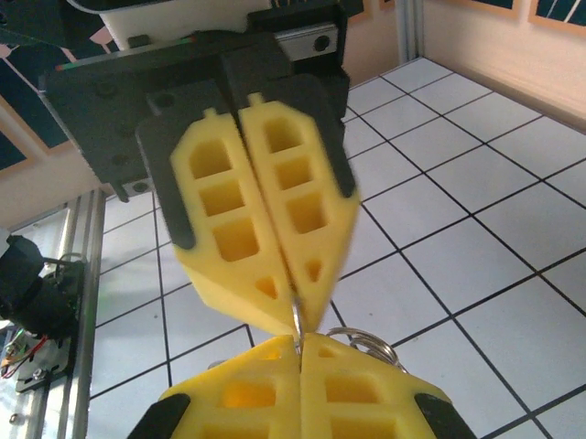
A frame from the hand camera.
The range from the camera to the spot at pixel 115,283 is 533 millimetres.
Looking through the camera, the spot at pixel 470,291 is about 374 millimetres away.
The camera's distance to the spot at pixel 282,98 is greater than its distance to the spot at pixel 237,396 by 32 millimetres.
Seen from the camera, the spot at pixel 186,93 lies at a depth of 105 millimetres.
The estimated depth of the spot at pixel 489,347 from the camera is 332 millimetres.
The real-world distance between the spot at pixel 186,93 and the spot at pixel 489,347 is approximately 347 millimetres.
